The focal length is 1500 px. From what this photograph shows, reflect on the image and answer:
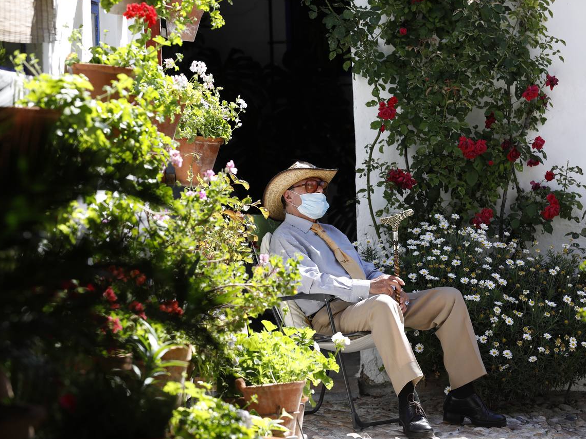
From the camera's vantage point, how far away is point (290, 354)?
565cm

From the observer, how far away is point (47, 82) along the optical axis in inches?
153

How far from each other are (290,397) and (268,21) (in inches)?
358

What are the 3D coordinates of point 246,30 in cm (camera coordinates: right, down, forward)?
(-43, -177, 1411)

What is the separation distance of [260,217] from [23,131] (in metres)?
5.96

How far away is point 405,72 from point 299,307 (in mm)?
2392

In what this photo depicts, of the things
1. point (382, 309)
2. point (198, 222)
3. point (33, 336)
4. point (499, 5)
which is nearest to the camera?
point (33, 336)

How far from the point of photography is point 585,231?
31.4 feet

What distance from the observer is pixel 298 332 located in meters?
6.21

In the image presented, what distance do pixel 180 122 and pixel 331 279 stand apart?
1.43 metres

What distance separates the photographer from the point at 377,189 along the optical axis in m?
10.3

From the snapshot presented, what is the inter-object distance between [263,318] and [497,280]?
12.6 feet

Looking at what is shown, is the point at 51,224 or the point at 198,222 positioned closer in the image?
the point at 51,224

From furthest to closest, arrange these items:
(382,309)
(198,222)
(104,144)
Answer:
(382,309) → (198,222) → (104,144)

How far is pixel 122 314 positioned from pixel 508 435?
12.5 ft

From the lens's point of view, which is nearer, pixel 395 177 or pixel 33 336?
pixel 33 336

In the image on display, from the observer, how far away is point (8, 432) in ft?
8.63

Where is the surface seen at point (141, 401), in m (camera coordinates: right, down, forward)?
(-0.32, 0.39, 3.19)

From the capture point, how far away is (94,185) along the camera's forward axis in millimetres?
3032

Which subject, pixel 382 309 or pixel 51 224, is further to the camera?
pixel 382 309

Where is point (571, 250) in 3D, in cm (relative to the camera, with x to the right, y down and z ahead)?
(177, 20, 954)

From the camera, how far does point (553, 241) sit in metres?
9.98

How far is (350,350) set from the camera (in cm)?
821
